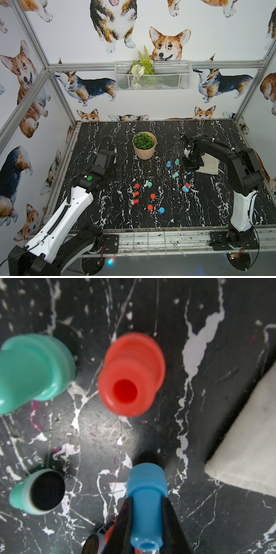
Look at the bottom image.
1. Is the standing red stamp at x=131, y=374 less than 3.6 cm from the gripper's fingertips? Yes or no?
no
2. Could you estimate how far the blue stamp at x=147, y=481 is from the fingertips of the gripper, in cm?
1.6 cm
